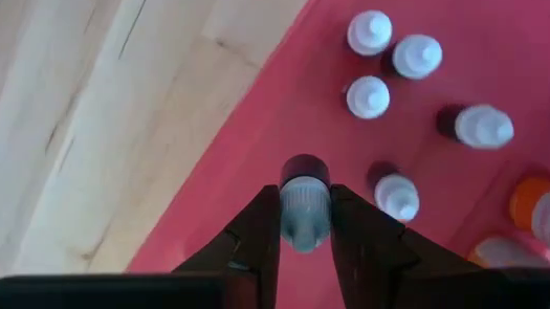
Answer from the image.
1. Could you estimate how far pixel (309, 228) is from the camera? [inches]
Pixel (309, 228) sits about 3.7 inches away.
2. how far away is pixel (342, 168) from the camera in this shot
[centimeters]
Depth: 18.6 centimeters.
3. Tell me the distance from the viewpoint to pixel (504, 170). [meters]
Pixel (504, 170) sits about 0.178 meters away.
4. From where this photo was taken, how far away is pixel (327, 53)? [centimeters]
I'd say 17.6 centimeters.
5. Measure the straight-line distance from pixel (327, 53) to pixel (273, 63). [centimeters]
Straight line: 2.8 centimeters.
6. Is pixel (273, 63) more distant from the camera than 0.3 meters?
no
